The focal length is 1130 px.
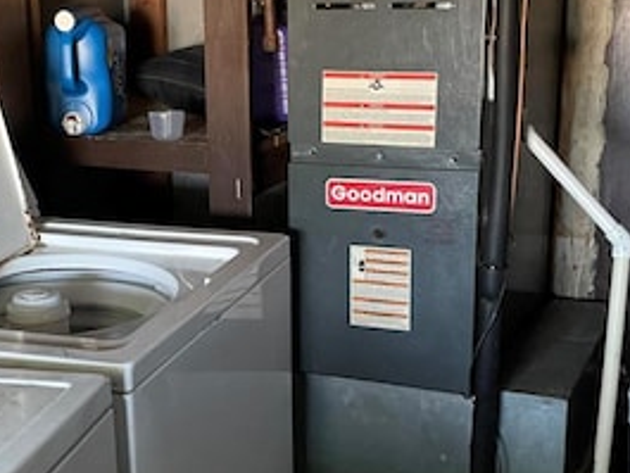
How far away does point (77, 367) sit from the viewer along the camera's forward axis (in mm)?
1444

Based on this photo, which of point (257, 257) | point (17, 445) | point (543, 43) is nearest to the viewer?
point (17, 445)

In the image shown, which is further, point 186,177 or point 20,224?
point 186,177

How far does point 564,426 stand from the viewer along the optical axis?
6.99 ft

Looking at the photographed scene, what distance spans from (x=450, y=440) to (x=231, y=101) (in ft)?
2.53

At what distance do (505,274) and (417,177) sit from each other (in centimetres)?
24

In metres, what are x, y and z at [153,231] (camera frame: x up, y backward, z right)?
(0.01, -2.08, -0.30)

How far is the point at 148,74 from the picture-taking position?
95.1 inches

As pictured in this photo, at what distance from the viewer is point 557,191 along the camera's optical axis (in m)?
2.74

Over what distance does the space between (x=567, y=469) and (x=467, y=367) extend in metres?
0.32

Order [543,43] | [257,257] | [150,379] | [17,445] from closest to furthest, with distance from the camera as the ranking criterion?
[17,445]
[150,379]
[257,257]
[543,43]

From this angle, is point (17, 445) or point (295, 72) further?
point (295, 72)

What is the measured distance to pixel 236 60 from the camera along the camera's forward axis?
212 centimetres

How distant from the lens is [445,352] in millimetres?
2074

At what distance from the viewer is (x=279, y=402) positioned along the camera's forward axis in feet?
6.76

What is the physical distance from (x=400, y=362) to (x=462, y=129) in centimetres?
46

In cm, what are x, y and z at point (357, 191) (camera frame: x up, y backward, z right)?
(8, -204, 8)

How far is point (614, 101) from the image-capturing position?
2.66 m

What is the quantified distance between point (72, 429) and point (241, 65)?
1.00 m

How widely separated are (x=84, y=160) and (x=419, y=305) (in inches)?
29.8

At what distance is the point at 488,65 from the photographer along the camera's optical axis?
1.93 m

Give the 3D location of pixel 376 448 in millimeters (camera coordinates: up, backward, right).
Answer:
(-418, -2219, 121)

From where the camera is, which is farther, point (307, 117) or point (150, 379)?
point (307, 117)
